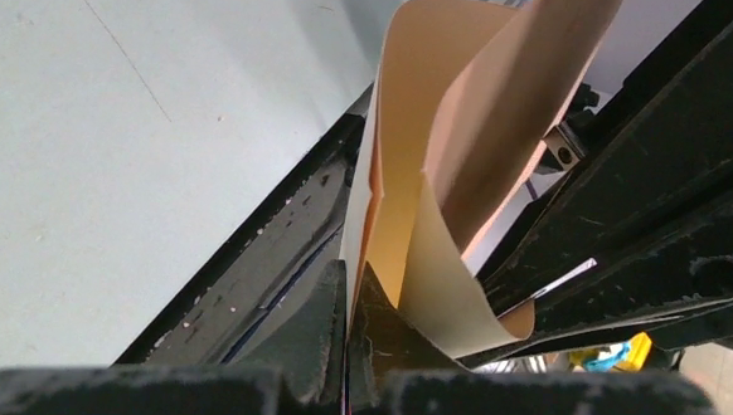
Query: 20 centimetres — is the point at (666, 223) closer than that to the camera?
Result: Yes
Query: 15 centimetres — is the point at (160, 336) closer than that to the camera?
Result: No
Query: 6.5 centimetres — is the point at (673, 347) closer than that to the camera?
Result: No
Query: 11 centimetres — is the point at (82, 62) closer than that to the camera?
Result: No
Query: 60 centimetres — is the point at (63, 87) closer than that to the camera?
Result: Yes
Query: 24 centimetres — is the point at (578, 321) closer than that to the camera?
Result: Yes
